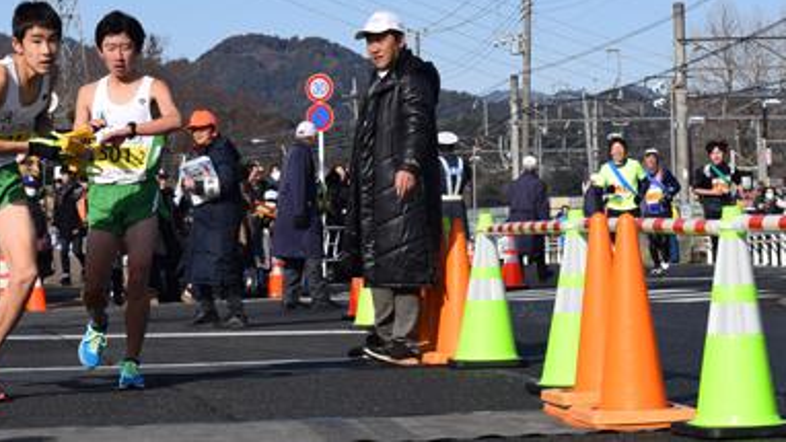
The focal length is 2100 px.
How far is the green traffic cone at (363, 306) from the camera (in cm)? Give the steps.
Edges: (368, 286), (362, 328)
Actual size: about 32.5 cm
Size in pixels = sqrt((368 - 362)^2 + (328 - 286)^2) = 42 px
Depth = focal length * actual size / size in pixels = 2100 * 32.5 / 42 = 1625.0 cm
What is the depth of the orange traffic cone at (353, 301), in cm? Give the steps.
Edges: (357, 277), (350, 319)
Actual size: about 37.9 cm
Size in pixels = sqrt((357 - 350)^2 + (319 - 277)^2) = 43 px
Depth = focal length * actual size / size in pixels = 2100 * 37.9 / 43 = 1850.9 cm
